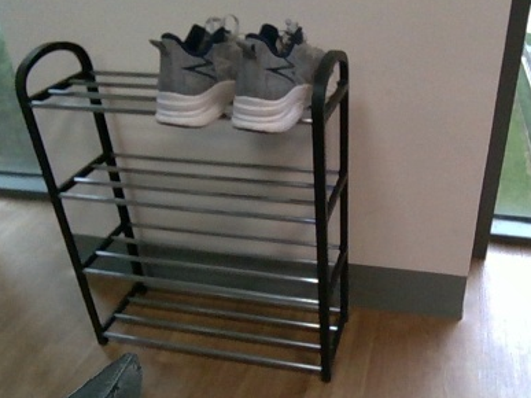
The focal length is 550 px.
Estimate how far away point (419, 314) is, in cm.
113.7
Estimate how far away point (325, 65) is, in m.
0.714
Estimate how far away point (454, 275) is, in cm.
105.2
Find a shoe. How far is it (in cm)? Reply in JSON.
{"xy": [279, 65], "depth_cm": 69.2}
